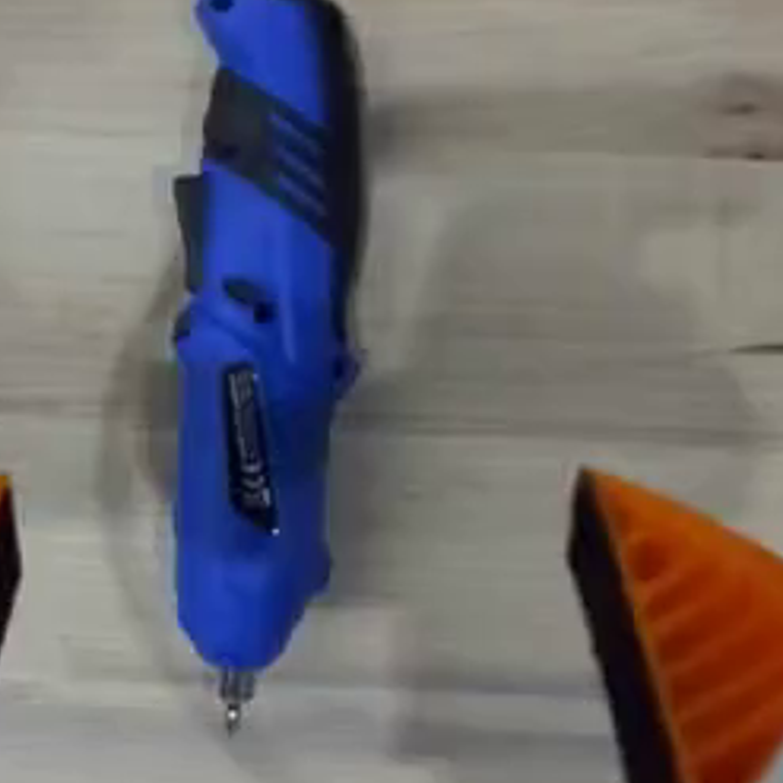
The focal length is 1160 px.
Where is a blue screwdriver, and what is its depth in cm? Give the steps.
Pixel: (271, 198)
Opposite edges: (179, 358), (353, 358)
Size in pixels = 353 - 179 = 174 px
Actual size ≈ 5.2 cm
Depth = focal length · actual size / size in pixels = 1160 · 5.2 / 174 = 34.7 cm
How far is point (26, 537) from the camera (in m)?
0.385
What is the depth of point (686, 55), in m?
0.357
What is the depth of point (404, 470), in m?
0.381
